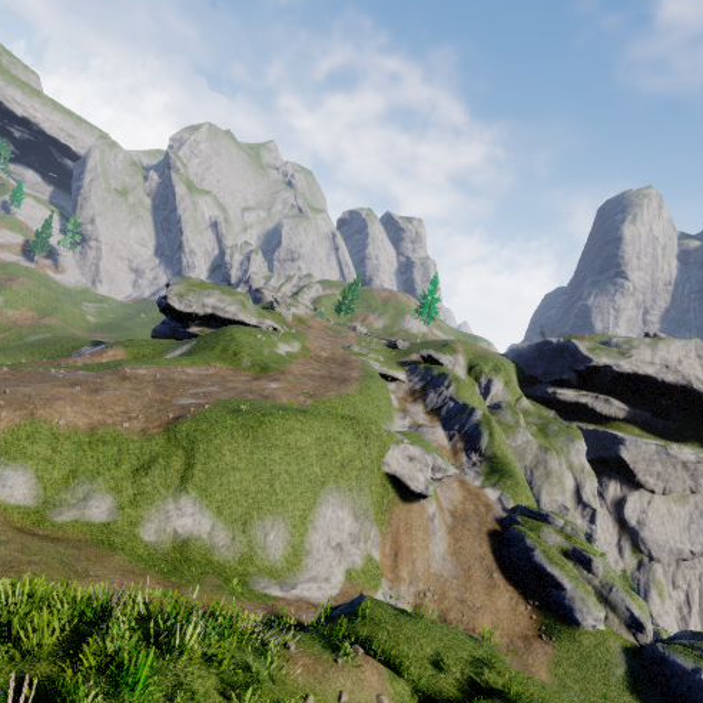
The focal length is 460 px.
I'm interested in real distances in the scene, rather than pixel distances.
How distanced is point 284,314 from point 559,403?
36.7 metres

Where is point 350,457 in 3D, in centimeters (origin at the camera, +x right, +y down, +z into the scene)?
(-12, 572, 2417)

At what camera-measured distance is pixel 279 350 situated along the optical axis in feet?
138

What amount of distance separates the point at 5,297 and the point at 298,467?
71.3 m

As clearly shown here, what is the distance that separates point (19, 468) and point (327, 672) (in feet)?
47.2

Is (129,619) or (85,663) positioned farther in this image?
(129,619)

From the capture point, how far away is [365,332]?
7387 cm

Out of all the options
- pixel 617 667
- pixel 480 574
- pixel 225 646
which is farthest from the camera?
pixel 480 574

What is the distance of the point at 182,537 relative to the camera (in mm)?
18296

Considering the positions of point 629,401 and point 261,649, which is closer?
point 261,649

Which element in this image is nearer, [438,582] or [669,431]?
[438,582]

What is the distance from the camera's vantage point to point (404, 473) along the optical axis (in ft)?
81.5

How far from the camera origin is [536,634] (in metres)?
22.7

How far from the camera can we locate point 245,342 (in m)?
39.2

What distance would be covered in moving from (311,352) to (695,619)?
155ft

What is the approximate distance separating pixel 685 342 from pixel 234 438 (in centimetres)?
5866

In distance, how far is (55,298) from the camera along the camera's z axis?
7670 centimetres

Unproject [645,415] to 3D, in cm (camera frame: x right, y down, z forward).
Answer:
(3612, 818, 5779)

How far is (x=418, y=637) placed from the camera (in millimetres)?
13057

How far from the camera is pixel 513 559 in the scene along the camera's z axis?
86.6 ft

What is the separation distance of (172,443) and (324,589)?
9.63 meters

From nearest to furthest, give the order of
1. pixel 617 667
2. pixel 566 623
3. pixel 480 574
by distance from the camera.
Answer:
1. pixel 617 667
2. pixel 566 623
3. pixel 480 574

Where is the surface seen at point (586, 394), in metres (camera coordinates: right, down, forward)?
(28.46, 5.44, 56.80)
